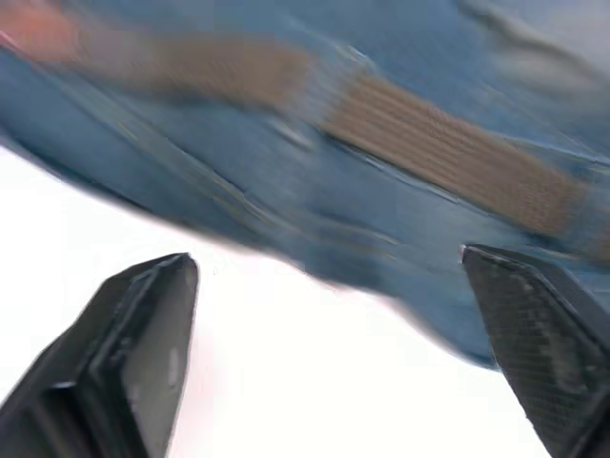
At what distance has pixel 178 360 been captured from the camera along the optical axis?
3.16 inches

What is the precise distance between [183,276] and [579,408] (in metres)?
0.080

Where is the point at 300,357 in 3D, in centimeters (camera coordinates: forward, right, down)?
(19.2, -0.2, 6.7)

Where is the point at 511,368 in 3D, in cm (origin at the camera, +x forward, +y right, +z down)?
(7.8, 4.4, 3.0)

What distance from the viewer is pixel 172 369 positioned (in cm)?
7.6

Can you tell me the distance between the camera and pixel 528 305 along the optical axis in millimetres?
70

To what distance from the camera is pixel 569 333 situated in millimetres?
61

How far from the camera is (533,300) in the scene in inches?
2.69

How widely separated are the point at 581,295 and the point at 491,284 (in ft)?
0.069

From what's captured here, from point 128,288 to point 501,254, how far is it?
80 mm

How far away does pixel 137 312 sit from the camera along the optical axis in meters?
0.066

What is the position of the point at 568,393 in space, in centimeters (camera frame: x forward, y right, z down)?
(6.1, 4.4, 2.8)

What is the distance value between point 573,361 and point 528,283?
0.59 inches

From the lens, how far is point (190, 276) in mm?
94

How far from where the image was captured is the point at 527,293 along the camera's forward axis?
2.76 inches

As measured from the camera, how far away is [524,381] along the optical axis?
73 mm
